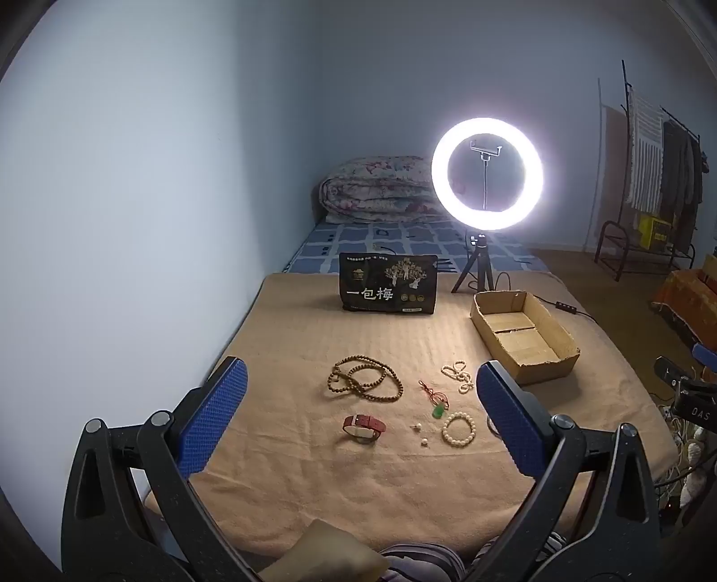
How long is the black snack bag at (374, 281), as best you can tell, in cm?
~23.3 cm.
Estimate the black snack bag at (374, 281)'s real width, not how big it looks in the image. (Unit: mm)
~143 mm.
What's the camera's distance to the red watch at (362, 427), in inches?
~14.1 in.
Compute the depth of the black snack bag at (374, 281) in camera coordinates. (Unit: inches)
~26.0 in.
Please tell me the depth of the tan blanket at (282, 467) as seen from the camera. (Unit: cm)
~33.1 cm.
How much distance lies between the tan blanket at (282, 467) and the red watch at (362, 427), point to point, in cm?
~13.9 cm.
